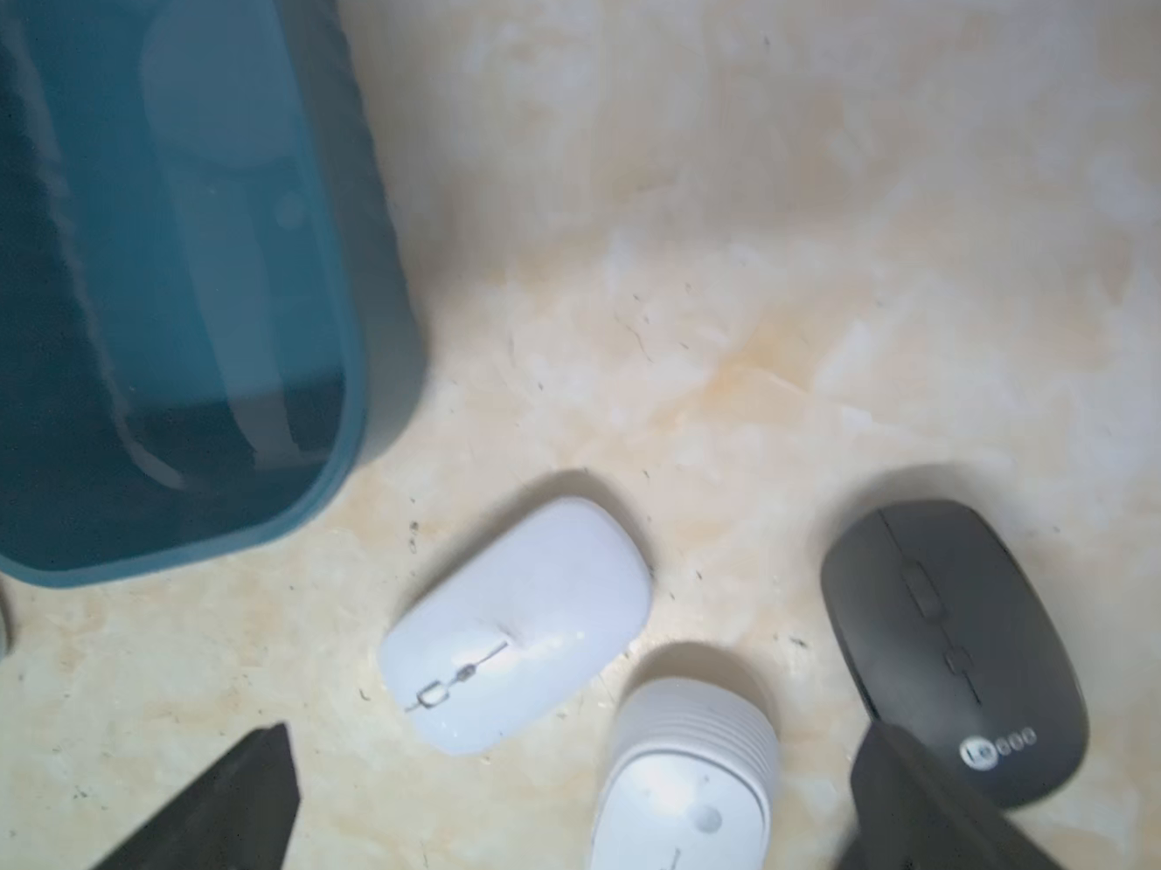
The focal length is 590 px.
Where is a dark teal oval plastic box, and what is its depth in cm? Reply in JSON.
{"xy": [58, 25], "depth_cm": 22.4}
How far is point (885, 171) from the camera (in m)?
0.183
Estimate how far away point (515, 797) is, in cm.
23.8
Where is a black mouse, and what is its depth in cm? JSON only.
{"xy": [961, 669], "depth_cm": 17.5}
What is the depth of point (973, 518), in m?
0.178
